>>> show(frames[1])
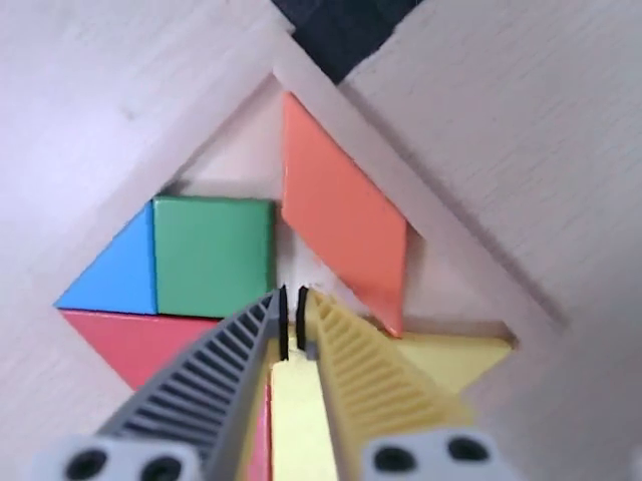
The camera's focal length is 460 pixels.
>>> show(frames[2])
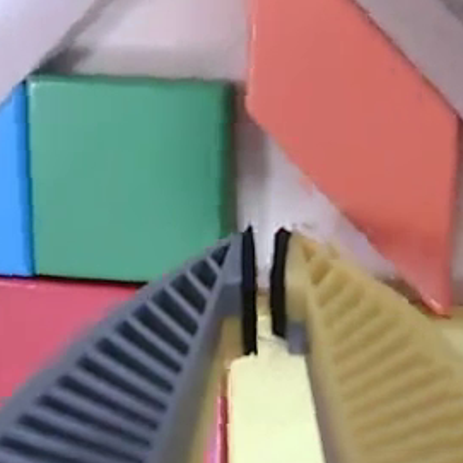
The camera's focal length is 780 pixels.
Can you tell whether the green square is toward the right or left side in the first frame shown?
Left.
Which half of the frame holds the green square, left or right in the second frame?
Left.
